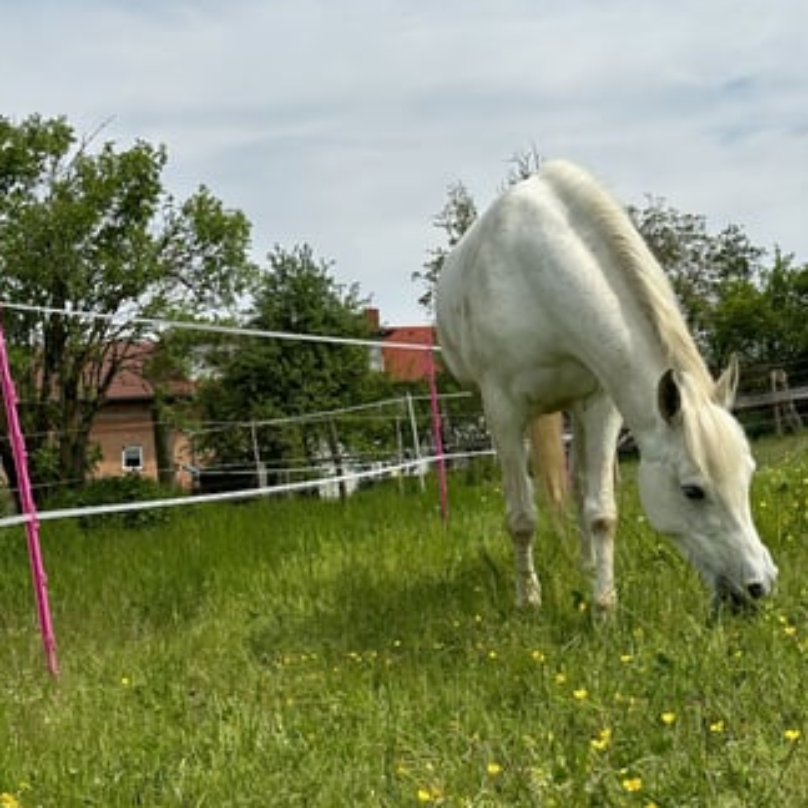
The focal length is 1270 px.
The range from the camera to the white horse @ 604,370 is 12.2 feet.
The white horse @ 604,370 measures 2.2 feet across.
The camera is separated from the pink fence post @ 23,485 by 13.3 feet.
